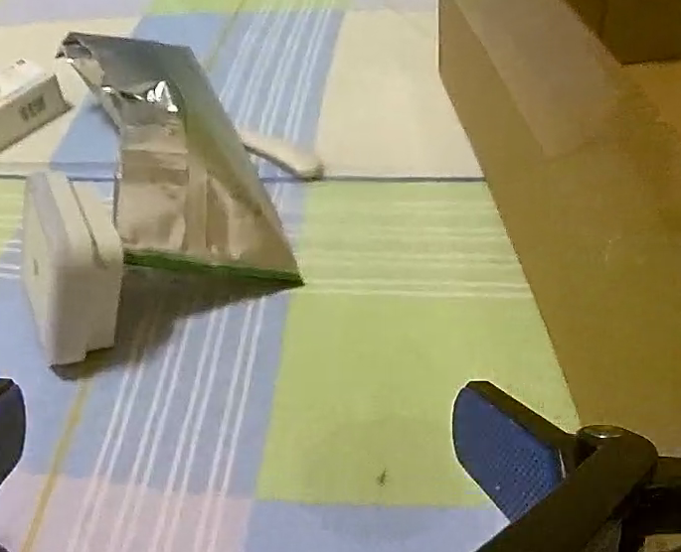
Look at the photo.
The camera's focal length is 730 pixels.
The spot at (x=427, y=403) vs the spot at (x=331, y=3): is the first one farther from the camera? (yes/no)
no
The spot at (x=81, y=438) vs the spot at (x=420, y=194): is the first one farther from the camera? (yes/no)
no
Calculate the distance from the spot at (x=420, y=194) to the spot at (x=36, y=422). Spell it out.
twenty centimetres
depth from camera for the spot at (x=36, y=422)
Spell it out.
twenty-seven centimetres
